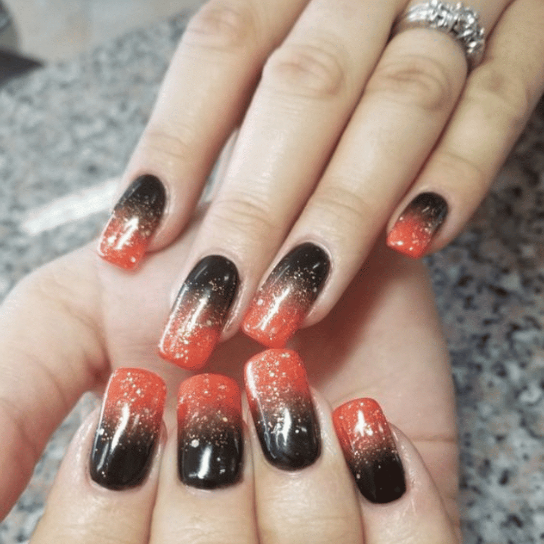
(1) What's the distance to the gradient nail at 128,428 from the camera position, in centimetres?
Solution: 17.2 cm
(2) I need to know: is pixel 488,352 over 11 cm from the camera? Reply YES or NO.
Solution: YES
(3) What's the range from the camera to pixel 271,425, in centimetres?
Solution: 17.2 cm
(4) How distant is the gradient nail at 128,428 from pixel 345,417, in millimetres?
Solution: 34 mm
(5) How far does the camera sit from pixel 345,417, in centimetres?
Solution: 17.3 cm
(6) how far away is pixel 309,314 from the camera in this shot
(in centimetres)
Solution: 18.1 cm
